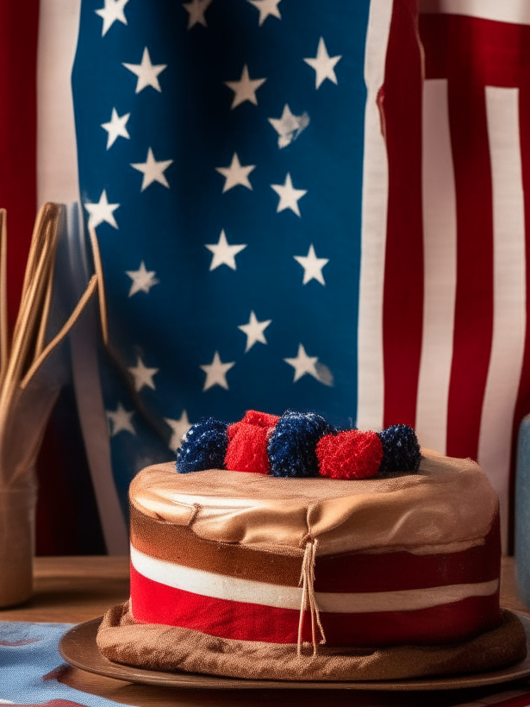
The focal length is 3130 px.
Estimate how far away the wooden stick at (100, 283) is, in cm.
200.2
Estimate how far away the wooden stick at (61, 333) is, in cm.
195.2
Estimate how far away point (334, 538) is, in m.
1.714
